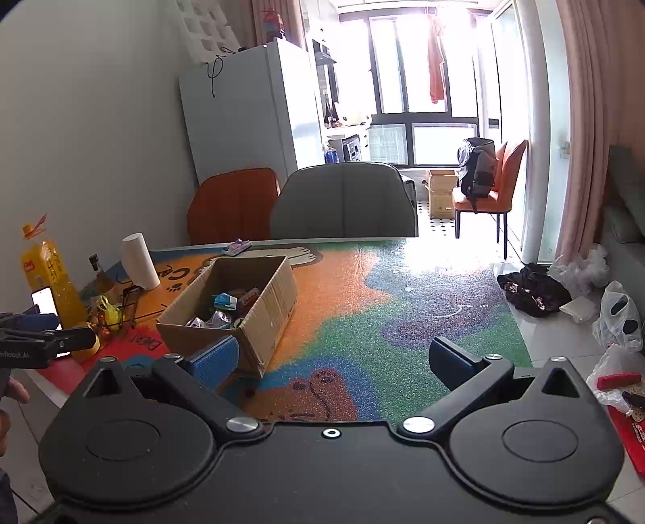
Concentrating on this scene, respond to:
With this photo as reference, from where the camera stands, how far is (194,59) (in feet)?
3.29

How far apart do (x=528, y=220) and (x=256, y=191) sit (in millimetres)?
1717

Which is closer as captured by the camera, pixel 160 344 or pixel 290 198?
pixel 160 344

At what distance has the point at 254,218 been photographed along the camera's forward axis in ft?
3.82

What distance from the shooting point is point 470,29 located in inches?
82.74

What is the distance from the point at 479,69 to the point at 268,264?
126.08 inches

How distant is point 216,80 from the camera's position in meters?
1.03

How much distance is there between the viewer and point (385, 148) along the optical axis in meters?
3.19

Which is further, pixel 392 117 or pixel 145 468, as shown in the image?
pixel 392 117

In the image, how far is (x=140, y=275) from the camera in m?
0.65

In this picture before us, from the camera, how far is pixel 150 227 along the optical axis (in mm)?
1080

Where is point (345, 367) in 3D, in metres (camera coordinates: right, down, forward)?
(0.018, 0.141, 0.407)

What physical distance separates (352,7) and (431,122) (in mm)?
1592

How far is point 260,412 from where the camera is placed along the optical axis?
350 mm

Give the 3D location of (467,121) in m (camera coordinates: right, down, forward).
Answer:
(1.459, -1.566, 2.757)

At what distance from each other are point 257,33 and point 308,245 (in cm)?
144.8

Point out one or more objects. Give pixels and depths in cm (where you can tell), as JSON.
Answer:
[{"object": "box", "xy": [266, 315], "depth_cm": 41.0}, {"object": "yellow oil bottle", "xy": [53, 278]}, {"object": "packets", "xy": [226, 306], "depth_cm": 46.2}]

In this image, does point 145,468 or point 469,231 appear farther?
point 469,231
